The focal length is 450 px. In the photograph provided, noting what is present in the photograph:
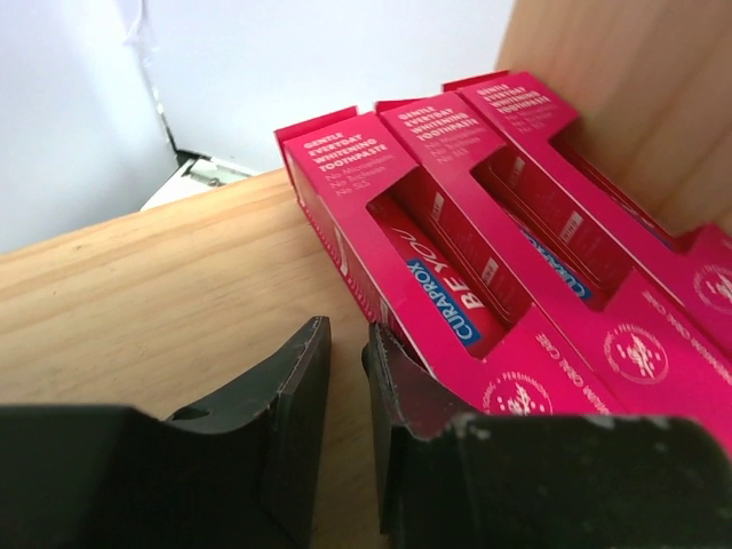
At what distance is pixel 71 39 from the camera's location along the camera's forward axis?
0.358m

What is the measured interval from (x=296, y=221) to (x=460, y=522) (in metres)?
0.160

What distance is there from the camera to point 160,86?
0.456 meters

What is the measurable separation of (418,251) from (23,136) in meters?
0.370

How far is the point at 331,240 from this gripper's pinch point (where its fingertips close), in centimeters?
3.3

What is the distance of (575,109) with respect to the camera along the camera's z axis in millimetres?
179

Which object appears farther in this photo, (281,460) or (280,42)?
(280,42)

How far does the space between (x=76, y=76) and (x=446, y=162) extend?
1.224 ft

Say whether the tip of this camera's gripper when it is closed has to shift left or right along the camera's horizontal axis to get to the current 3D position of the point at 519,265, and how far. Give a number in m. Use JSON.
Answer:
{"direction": "right", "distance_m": 0.051}

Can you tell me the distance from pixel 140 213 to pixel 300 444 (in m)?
0.132

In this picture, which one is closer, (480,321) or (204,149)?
(480,321)

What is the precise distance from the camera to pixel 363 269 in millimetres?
134

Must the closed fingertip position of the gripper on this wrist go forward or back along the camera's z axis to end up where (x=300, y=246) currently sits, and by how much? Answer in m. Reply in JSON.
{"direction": "forward", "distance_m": 0.026}

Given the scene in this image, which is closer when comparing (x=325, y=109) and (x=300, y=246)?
(x=300, y=246)

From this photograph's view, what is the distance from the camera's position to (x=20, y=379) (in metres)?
0.140

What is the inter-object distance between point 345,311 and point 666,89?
0.424ft

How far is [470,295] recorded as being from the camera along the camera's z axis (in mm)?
137

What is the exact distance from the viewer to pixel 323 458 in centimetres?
13.2

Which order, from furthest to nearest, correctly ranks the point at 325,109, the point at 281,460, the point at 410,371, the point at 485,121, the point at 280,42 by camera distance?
the point at 325,109
the point at 280,42
the point at 485,121
the point at 410,371
the point at 281,460

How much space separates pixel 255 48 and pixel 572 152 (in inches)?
12.18

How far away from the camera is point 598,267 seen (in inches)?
5.83

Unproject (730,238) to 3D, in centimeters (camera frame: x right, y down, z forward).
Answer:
(11.7, -1.3, 14.2)

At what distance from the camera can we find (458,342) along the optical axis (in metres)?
0.118

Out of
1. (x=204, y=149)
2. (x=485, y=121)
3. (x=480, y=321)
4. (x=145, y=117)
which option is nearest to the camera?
(x=480, y=321)

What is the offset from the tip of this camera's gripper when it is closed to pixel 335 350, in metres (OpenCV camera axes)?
(-0.004, 0.007, 0.002)

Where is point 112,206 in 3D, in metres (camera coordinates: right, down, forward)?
(-0.263, -0.077, 0.467)

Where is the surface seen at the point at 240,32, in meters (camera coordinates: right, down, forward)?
(-0.105, -0.210, 0.379)
